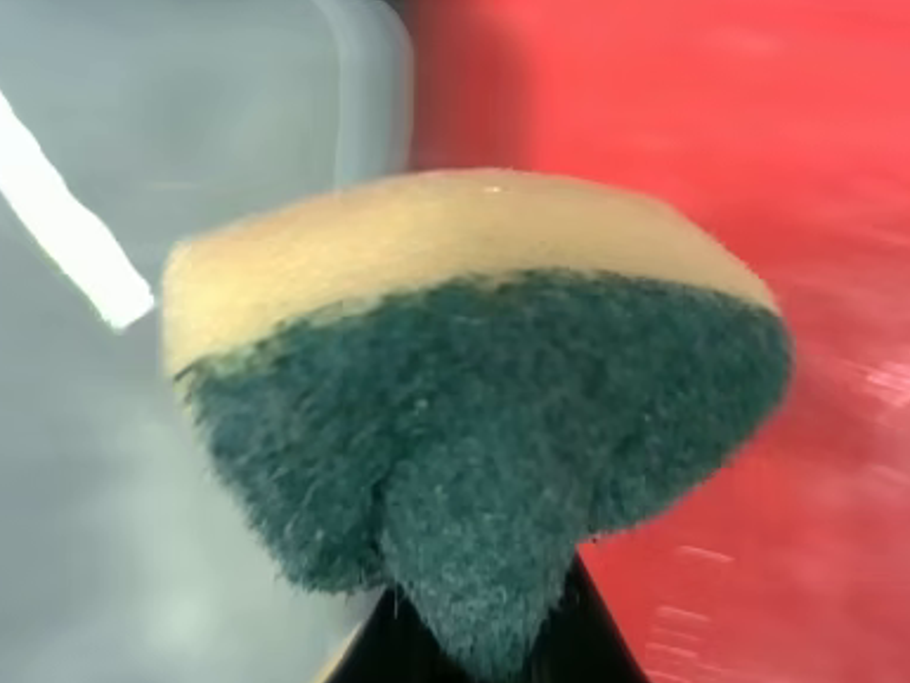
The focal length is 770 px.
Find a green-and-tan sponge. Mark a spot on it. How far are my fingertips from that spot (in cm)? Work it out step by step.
Where the fingertips would meet: pixel (488, 561), depth ≈ 9.5 cm
Green-and-tan sponge: pixel (476, 348), depth ≈ 6.9 cm
Forward = object depth - fingertip depth = 6.9 - 9.5 = -2.6 cm
Right of the fingertips ≈ -0.1 cm
Down from the fingertips ≈ -2.8 cm
Distance = √(forward² + right² + down²) = √((-2.6)² + (-0.1)² + (-2.8)²) = 3.8 cm
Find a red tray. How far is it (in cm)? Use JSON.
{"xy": [901, 60], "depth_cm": 16.9}
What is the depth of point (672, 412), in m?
0.080
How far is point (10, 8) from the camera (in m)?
0.150
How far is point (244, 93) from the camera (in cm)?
15.4
